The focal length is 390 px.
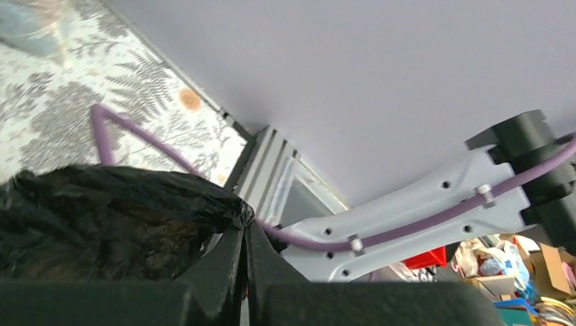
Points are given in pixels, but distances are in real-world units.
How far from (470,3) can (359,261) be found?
429mm

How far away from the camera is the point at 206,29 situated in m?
0.660

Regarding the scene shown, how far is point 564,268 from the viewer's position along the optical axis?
10.803 feet

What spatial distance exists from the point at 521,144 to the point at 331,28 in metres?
0.382

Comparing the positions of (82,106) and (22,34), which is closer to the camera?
(22,34)

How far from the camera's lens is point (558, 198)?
282 mm

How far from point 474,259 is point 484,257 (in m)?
0.076

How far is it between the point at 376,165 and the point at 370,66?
0.212 meters

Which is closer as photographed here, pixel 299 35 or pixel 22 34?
pixel 22 34

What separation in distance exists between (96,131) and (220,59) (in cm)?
28.8

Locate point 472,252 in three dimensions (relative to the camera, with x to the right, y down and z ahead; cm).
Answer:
(146.9, 72.0, 325.4)

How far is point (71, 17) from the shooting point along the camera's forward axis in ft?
1.732

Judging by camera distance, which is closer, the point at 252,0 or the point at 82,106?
the point at 82,106

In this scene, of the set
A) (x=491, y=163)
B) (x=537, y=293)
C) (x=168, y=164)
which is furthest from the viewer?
(x=537, y=293)

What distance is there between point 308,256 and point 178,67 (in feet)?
1.517

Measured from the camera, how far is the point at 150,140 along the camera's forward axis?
1.739 ft

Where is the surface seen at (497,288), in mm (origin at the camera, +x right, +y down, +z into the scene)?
(1330, 802, 2601)

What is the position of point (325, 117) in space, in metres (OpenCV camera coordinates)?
(0.066, -0.084, 0.732)

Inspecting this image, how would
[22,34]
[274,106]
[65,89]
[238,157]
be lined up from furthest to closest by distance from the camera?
[274,106], [238,157], [65,89], [22,34]

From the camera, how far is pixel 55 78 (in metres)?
0.472

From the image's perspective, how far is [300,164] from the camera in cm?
78.6

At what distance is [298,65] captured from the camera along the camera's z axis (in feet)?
2.203

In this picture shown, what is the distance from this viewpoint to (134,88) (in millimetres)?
560
